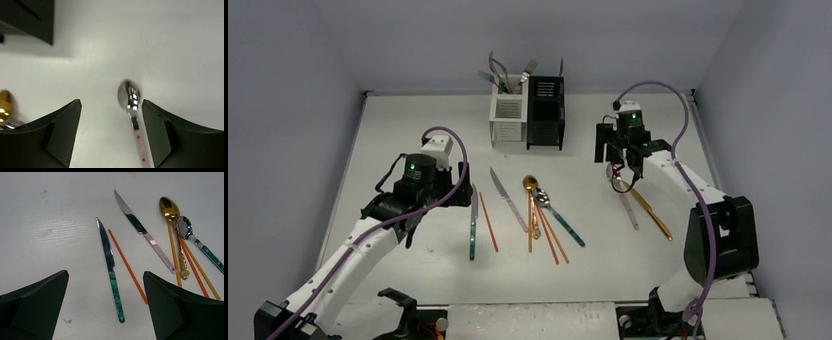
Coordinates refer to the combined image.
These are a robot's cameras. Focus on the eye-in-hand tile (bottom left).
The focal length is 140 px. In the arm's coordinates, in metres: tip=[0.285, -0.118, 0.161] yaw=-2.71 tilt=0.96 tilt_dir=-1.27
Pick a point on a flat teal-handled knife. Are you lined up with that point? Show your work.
Flat teal-handled knife: pixel (109, 261)
Going straight down, the gripper lands at: (95, 270)
Error right in the picture ~ 0.028 m
Error up in the picture ~ 0.019 m
Picture right, in the arm's axes = (cos(yaw), sin(yaw)) = (cos(-2.71), sin(-2.71)) = (-0.908, -0.418)
Picture up, in the arm's axes = (-sin(yaw), cos(yaw)) = (0.418, -0.908)
Move = error right * picture right + error up * picture up = 0.028 * (-0.908, -0.418) + 0.019 * (0.418, -0.908) = (-0.017, -0.029) m
New position = tip + move = (0.285, -0.118) + (-0.017, -0.029) = (0.268, -0.147) m
Distance to move = sqrt((-0.017)**2 + (-0.029)**2) = 0.034 m
Lined up (within 0.02 m)? 0.034 >= 0.02, so no
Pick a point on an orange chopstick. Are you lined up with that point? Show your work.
Orange chopstick: pixel (127, 266)
Going straight down, the gripper lands at: (95, 270)
Error right in the picture ~ 0.069 m
Error up in the picture ~ 0.008 m
Picture right, in the arm's axes = (cos(yaw), sin(yaw)) = (cos(-2.71), sin(-2.71)) = (-0.908, -0.418)
Picture up, in the arm's axes = (-sin(yaw), cos(yaw)) = (0.418, -0.908)
Move = error right * picture right + error up * picture up = 0.069 * (-0.908, -0.418) + 0.008 * (0.418, -0.908) = (-0.059, -0.036) m
New position = tip + move = (0.285, -0.118) + (-0.059, -0.036) = (0.226, -0.154) m
Distance to move = sqrt((-0.059)**2 + (-0.036)**2) = 0.069 m
Lined up (within 0.02 m)? 0.069 >= 0.02, so no
